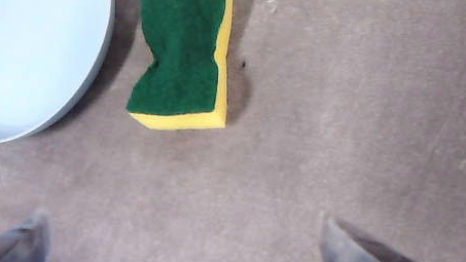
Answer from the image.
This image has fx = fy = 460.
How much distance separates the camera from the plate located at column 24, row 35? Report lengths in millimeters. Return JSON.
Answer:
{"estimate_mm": 427}
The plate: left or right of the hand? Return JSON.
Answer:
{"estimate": "left"}
